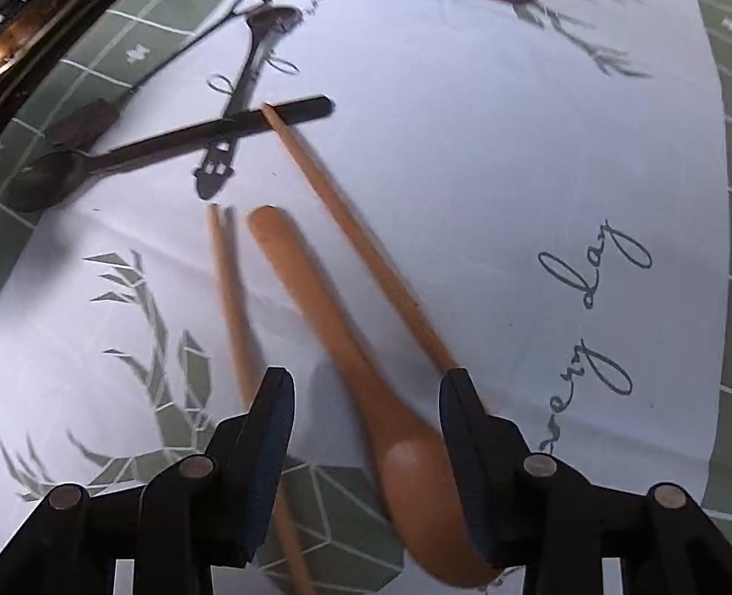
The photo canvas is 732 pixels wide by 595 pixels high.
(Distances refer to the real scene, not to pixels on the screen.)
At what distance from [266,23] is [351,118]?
9.5 centimetres

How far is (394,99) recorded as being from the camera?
7.25 inches

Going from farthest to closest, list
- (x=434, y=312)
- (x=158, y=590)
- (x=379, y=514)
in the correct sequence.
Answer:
(x=434, y=312)
(x=379, y=514)
(x=158, y=590)

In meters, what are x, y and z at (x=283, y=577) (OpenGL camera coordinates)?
(-0.026, -0.089, -0.122)

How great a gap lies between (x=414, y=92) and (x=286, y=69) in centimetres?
6.5

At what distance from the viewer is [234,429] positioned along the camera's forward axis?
9.1 centimetres

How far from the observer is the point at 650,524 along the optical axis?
0.061 m

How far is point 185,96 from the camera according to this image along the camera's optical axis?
7.82 inches

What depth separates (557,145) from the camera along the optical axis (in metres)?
0.170

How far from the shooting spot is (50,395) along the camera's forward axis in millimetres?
148

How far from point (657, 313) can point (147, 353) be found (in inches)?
7.38

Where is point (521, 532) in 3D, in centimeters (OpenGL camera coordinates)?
(2.6, -4.1, -6.7)

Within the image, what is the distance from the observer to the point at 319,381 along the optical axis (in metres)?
0.144

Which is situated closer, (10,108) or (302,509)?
(302,509)

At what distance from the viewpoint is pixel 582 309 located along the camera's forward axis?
0.145m

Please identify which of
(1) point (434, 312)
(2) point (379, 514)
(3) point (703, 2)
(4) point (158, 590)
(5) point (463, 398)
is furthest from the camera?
(3) point (703, 2)

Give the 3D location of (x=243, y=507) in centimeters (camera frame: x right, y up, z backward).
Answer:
(-2.1, -3.7, -7.1)

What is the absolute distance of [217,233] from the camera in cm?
16.7

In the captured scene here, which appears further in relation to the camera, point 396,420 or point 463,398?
point 396,420

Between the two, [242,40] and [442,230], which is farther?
[242,40]

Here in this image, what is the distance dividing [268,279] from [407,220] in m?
0.054

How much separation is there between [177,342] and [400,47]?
0.551 ft
